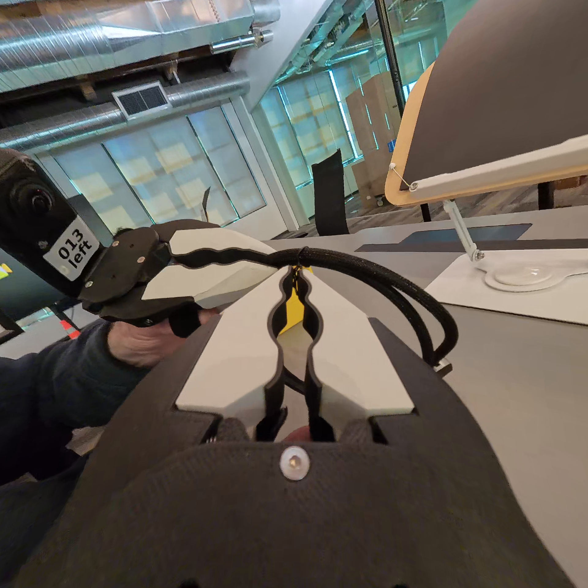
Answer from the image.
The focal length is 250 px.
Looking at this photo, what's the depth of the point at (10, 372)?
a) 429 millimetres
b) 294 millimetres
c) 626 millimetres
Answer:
b) 294 millimetres
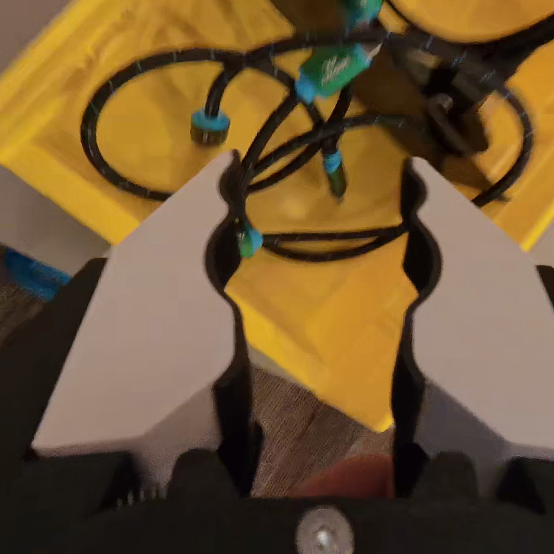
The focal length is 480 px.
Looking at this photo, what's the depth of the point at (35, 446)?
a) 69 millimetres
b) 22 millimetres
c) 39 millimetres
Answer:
a) 69 millimetres
